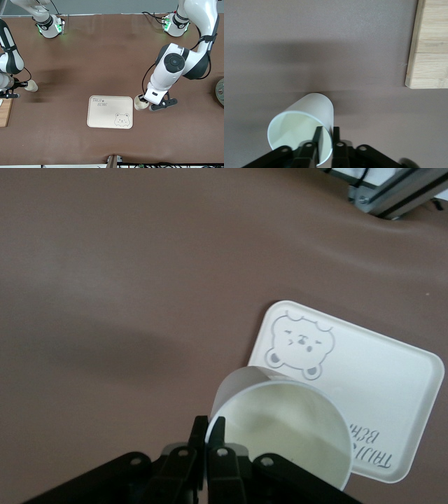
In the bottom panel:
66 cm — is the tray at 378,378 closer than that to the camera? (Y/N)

Y

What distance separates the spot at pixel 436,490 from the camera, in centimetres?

45.1 cm

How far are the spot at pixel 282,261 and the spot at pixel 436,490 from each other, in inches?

18.0 in

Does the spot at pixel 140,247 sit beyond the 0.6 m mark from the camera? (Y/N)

N

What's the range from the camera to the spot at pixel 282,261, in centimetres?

41.0 cm

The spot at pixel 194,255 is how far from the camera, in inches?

15.7 in

